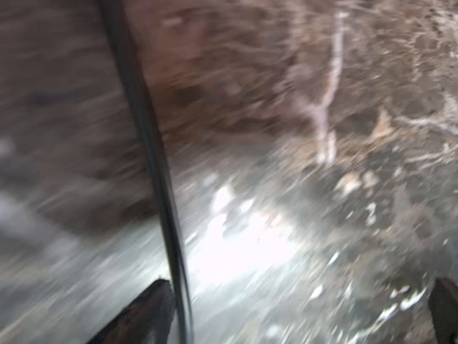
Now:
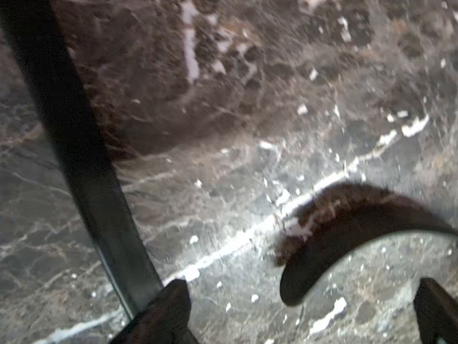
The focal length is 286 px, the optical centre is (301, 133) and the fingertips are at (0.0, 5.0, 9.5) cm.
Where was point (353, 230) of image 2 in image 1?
out of view
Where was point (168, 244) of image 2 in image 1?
out of view
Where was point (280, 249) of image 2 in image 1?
out of view
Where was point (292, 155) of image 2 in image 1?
[297, 337]
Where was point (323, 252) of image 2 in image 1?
out of view
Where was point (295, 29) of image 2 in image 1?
[327, 214]
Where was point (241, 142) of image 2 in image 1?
[247, 332]
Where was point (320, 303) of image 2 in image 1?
out of view
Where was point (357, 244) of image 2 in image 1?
out of view
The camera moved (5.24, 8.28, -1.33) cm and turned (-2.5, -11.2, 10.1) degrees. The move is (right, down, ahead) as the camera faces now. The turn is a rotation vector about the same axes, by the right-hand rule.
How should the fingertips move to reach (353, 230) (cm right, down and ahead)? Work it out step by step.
Match in image 1: out of view, so can't triangulate
Estimated depth ~ 17.7 cm
Right of the camera ~ 3.3 cm
Down from the camera ~ 5.6 cm
From the fingertips = (right, down, depth) - fingertips = (3.3, 5.6, 17.7) - (0.0, 5.0, 9.5) = (3.3, 0.6, 8.2) cm
Between the fingers? no
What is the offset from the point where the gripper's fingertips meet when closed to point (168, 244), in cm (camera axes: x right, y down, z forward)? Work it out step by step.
Match in image 1: out of view, so can't triangulate
Estimated depth ~ 16.1 cm
Right of the camera ~ -7.5 cm
Down from the camera ~ 5.8 cm
From the fingertips = (right, down, depth) - fingertips = (-7.5, 5.8, 16.1) - (0.0, 5.0, 9.5) = (-7.5, 0.8, 6.6) cm
Between the fingers? no
